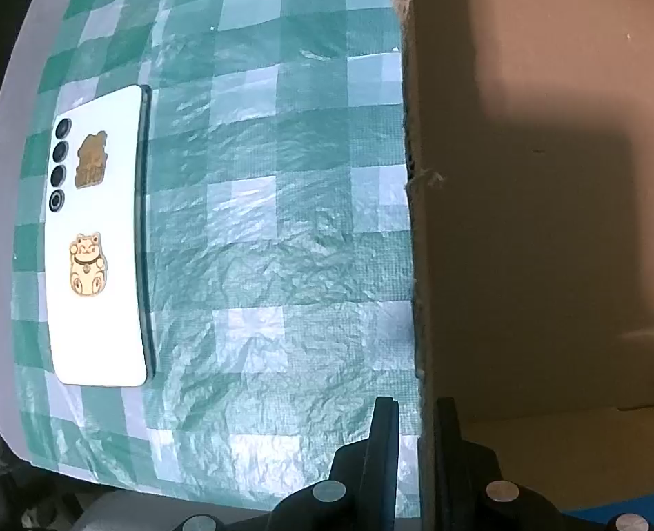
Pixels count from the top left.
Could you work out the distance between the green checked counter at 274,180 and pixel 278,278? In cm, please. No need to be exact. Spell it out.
Four centimetres

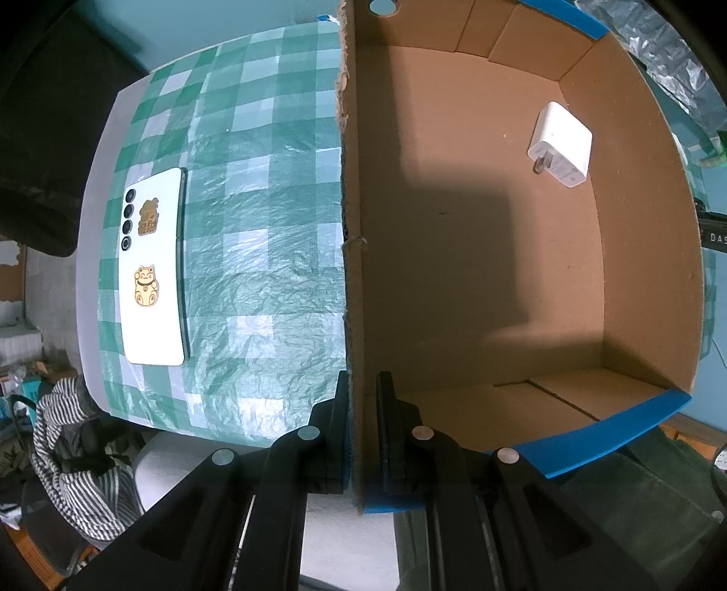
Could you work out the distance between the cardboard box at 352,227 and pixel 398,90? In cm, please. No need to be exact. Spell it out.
Eighteen centimetres

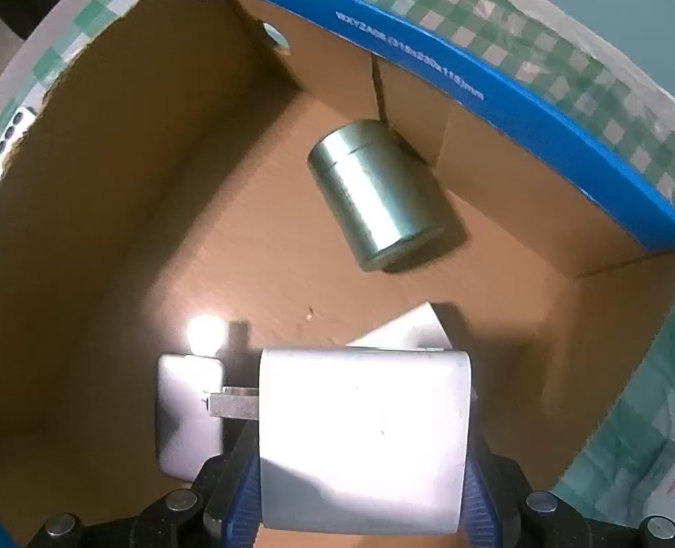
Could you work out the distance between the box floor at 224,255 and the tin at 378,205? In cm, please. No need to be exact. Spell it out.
Ten centimetres

